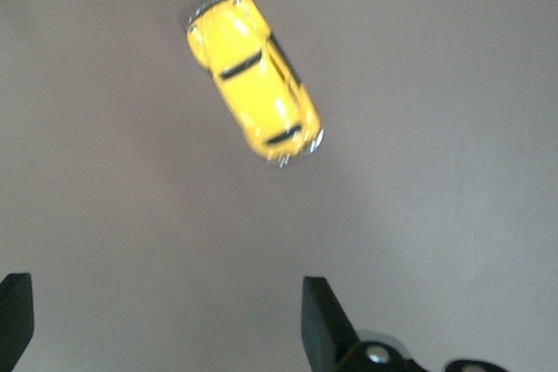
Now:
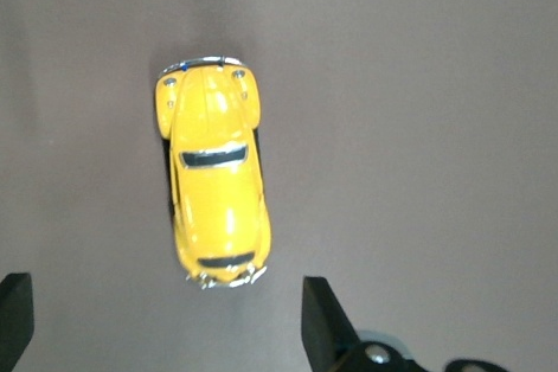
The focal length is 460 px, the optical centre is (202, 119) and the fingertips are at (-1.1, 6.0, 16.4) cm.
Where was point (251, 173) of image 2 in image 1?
[274, 67]
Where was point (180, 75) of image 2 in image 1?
[199, 20]
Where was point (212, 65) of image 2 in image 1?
[218, 3]
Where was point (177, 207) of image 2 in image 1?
[235, 116]
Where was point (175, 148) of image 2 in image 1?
[214, 73]
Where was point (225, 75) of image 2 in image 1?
[229, 6]
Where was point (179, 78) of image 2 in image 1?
[199, 23]
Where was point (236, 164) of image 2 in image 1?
[260, 65]
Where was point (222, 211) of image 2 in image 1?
[271, 102]
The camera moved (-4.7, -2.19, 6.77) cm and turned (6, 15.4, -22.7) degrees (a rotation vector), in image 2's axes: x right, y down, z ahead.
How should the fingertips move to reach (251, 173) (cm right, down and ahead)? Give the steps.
Match in image 1: (274, 67)
Lens distortion: small
With the camera's turn undone = (274, 67) rotated by (-6, -15.4, 22.7) degrees = (157, 122)
Disparity in x = 157 - 251 = -94 px
Pixels from centre = 157 - 202 = -45 px
Depth = (focal length · move right - pixels from centre · move ahead) / disparity = (460 · (-4.7) - (-45) · 6.77) / (-94) = (-2162 - (-304.65)) / (-94) = -1857.35 / (-94) = 19.8 cm
Right of the camera = (x - centre x) · depth / focal length = (251 - 202) · 19.8 / 460 = 2.1 cm
Down from the camera = (y - centre y) · depth / focal length = (173 - 119) · 19.8 / 460 = 2.3 cm
From the fingertips = (right, down, depth) - fingertips = (2.1, 2.3, 19.8) - (-1.1, 6.0, 16.4) = (3.2, -3.7, 3.4) cm
Between the fingers? no
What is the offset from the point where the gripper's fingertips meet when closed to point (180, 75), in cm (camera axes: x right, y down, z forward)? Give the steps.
Match in image 1: (199, 20)
Lens distortion: small
With the camera's turn undone = (199, 20) rotated by (-6, -15.4, 22.7) degrees = (107, 49)
Disparity in x = 107 - 180 = -73 px
Pixels from centre = 107 - 202 = -95 px
Depth = (focal length · move right - pixels from centre · move ahead) / disparity = (460 · (-4.7) - (-95) · 6.77) / (-73) = (-2162 - (-643.15)) / (-73) = -1518.85 / (-73) = 20.8 cm
Right of the camera = (x - centre x) · depth / focal length = (180 - 202) · 20.8 / 460 = -1.0 cm
Down from the camera = (y - centre y) · depth / focal length = (75 - 119) · 20.8 / 460 = -2.0 cm
From the fingertips = (right, down, depth) - fingertips = (-1.0, -2.0, 20.8) - (-1.1, 6.0, 16.4) = (0.1, -8.0, 4.4) cm
Between the fingers? no
